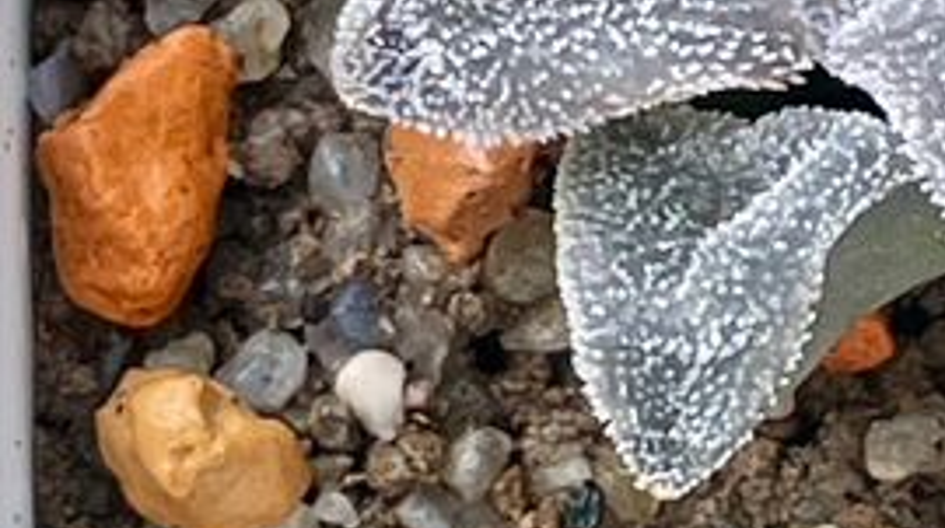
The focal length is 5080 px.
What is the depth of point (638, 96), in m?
0.198
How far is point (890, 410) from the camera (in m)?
0.221
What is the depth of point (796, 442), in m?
0.221
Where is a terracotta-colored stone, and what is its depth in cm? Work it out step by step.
Position in the image: (141, 176)
Opposite edges: (99, 316), (190, 26)
Span in the image = √((190 - 99)² + (316 - 26)²) = 304 px
Physical span ≈ 1.3 cm
Distance from the camera = focal length × physical span / span in the image = 5080 × 1.3 / 304 = 21.7 cm
